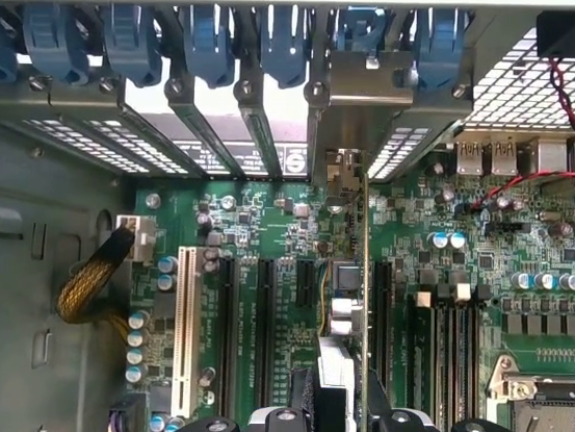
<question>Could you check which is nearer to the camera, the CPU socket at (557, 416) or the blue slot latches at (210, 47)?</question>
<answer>the blue slot latches</answer>
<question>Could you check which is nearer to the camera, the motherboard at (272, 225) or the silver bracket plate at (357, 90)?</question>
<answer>the silver bracket plate</answer>
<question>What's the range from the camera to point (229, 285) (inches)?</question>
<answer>8.6 in</answer>
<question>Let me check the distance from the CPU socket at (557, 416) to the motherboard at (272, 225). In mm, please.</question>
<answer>182 mm</answer>
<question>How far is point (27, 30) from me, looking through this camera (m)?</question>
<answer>0.108 m</answer>
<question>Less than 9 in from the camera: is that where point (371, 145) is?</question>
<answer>yep</answer>
